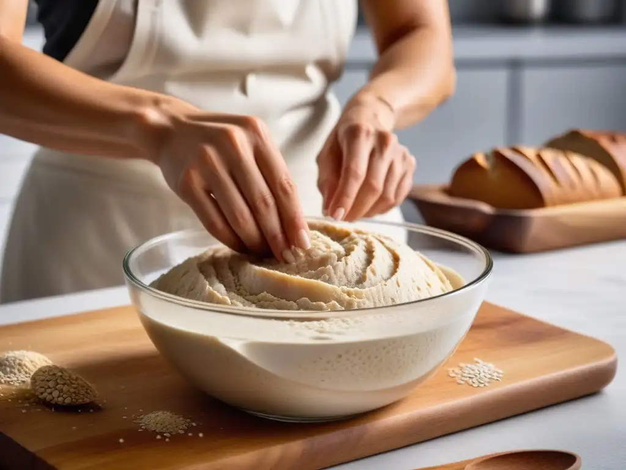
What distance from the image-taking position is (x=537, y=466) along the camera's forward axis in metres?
0.65

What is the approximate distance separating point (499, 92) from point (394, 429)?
272cm

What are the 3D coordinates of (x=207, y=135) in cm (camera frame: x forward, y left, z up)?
(79, 9, 9)

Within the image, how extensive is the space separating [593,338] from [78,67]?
0.80 m

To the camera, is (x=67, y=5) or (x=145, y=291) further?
(x=67, y=5)

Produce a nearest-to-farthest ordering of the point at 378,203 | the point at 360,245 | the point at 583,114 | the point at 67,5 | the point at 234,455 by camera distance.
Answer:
the point at 234,455 → the point at 360,245 → the point at 378,203 → the point at 67,5 → the point at 583,114

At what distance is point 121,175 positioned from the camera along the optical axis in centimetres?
129

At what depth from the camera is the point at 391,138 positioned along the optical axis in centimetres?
97

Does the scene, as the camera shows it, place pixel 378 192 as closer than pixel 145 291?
No

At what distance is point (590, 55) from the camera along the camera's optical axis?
335cm

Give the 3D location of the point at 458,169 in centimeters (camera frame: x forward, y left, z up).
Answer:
(160, -27, 12)

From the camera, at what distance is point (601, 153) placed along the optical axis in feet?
5.35

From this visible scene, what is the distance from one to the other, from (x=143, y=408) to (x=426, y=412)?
0.80 feet

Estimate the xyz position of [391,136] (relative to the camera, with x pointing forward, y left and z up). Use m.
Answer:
(0.97, -0.09, 0.11)

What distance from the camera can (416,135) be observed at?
3246 millimetres

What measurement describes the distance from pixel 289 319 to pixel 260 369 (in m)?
0.06

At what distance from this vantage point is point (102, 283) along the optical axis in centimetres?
133

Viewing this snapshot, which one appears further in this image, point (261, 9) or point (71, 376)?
point (261, 9)

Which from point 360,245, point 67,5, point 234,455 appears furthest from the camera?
point 67,5

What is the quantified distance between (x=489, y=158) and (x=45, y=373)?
1.06 meters

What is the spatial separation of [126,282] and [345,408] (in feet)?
0.70

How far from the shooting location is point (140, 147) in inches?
34.2

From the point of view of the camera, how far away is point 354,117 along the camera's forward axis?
1.03 metres
